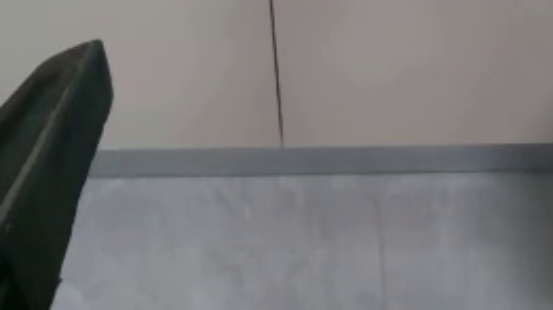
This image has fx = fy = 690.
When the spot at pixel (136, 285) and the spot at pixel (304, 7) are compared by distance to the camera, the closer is the spot at pixel (304, 7).
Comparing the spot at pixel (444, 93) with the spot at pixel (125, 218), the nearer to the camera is the spot at pixel (444, 93).
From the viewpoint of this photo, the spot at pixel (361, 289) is 0.890 m away.
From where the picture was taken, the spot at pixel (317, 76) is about 0.798 m away.
